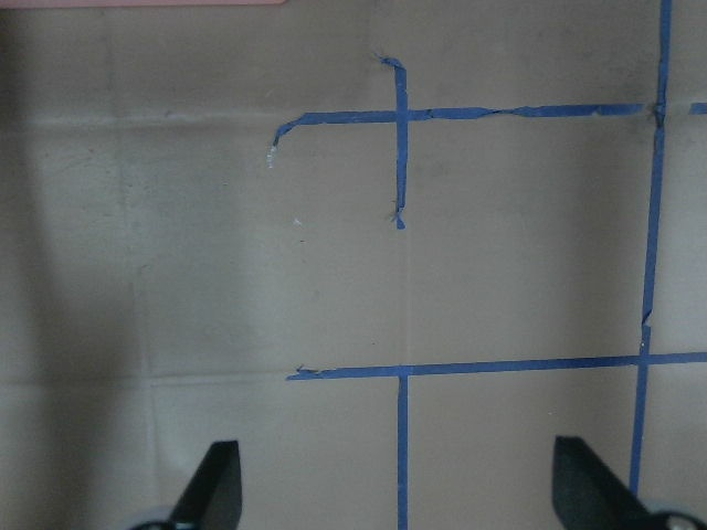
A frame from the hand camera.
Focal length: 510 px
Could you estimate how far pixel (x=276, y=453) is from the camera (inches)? 20.2 inches
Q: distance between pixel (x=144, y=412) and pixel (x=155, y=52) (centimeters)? 33.5 centimeters
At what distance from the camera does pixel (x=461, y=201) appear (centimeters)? 47.8 centimeters
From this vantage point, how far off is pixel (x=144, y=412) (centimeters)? 50.1 centimeters
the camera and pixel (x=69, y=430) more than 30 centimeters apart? Yep
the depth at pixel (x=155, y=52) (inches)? 17.6 inches
